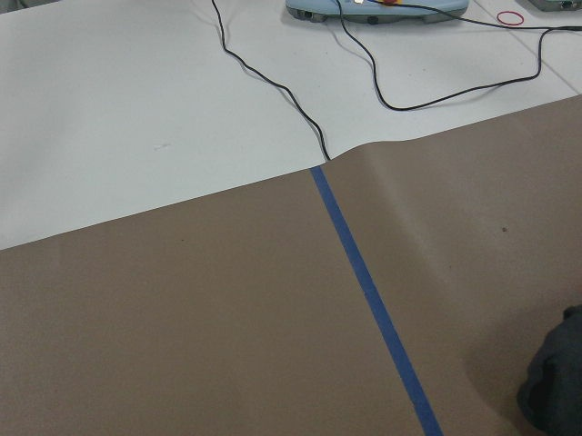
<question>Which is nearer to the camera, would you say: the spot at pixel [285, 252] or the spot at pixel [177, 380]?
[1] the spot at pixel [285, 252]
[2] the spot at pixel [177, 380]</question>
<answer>[2]</answer>
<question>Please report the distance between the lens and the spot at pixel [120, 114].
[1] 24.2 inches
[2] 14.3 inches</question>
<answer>[1]</answer>
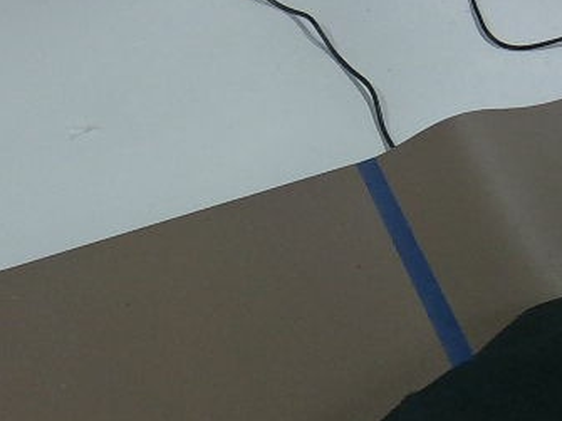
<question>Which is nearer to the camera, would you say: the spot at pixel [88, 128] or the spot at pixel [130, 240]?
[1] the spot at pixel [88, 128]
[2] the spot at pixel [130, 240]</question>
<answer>[2]</answer>
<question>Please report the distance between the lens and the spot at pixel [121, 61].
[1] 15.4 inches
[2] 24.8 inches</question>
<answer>[2]</answer>
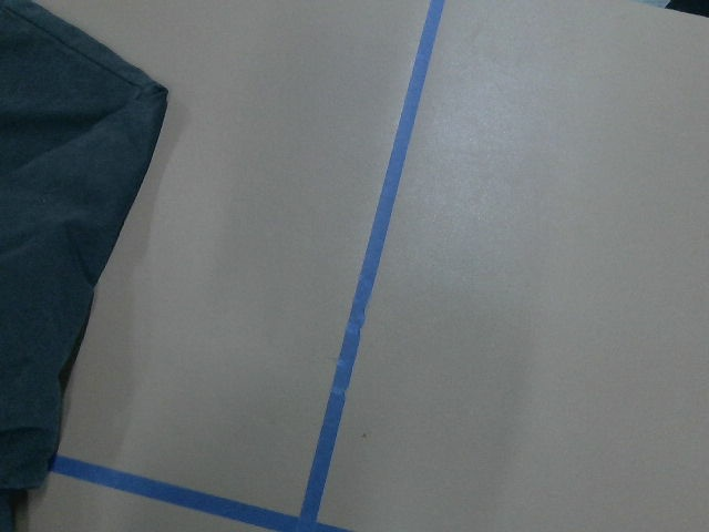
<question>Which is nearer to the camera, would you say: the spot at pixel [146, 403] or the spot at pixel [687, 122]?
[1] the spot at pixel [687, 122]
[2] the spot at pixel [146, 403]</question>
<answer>[2]</answer>
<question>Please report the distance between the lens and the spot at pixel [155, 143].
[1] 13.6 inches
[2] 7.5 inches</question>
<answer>[1]</answer>
